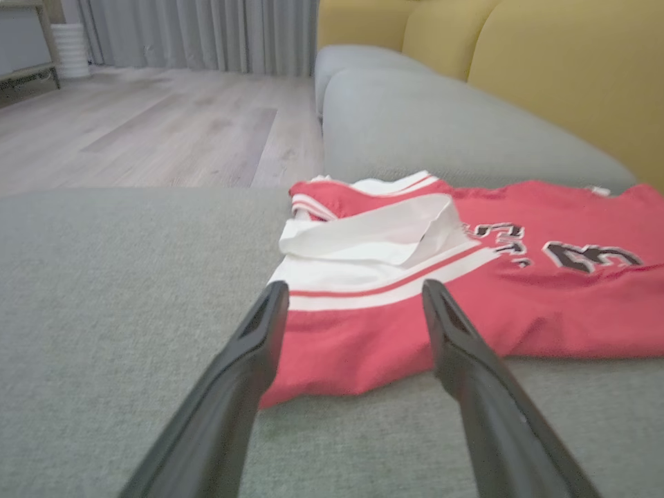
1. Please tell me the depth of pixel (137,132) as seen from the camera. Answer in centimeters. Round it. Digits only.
164
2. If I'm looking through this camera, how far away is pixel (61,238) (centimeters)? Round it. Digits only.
26
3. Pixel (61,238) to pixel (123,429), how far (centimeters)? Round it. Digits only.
19
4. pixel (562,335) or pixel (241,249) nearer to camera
pixel (562,335)
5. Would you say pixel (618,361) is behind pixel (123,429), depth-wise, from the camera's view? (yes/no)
Yes.
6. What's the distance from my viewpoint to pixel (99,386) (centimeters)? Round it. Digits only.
15
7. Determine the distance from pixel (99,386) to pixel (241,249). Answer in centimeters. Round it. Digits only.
12
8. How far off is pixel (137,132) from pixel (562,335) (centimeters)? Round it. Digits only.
190
